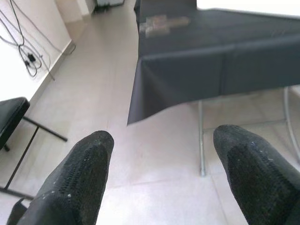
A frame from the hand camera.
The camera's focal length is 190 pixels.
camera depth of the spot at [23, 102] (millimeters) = 960
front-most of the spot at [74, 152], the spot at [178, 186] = spot at [74, 152]
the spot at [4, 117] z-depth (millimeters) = 884
